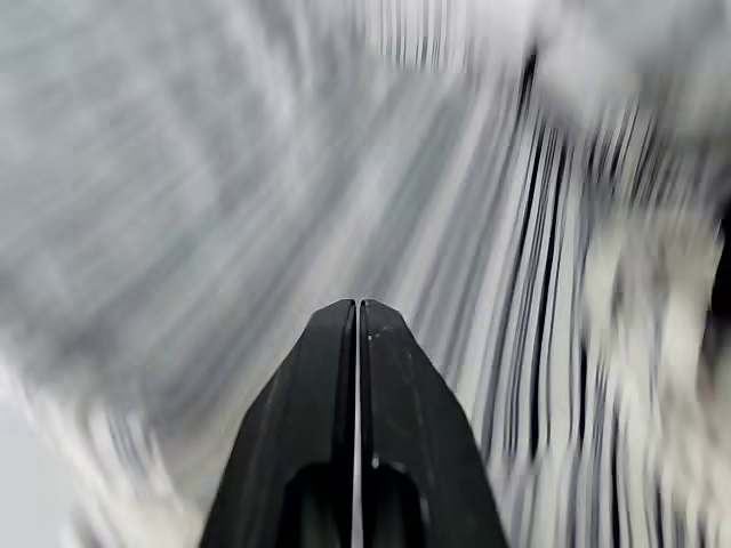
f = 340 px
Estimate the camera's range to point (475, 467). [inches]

Its depth is about 2.1 inches.

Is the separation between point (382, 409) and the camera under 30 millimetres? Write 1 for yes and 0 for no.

0

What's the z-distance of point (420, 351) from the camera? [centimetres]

Estimated at 7.2 centimetres.

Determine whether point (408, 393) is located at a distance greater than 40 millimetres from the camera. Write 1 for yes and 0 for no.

1

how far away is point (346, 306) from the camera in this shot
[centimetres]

8.7 centimetres from the camera.

